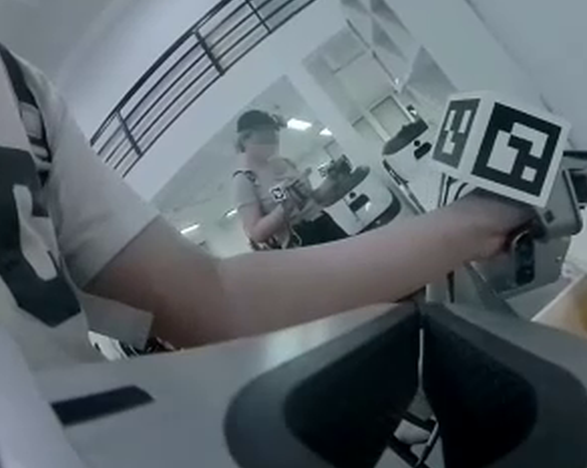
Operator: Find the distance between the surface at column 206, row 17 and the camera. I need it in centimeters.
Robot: approx. 347 cm
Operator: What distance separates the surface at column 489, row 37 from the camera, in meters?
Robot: approx. 0.75 m
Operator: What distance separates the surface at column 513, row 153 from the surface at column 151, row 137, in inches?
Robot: approx. 181 in
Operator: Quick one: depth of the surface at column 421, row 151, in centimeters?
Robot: approx. 218 cm
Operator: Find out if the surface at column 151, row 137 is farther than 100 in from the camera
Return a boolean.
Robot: true
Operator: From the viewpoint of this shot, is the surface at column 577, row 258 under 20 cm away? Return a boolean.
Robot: false
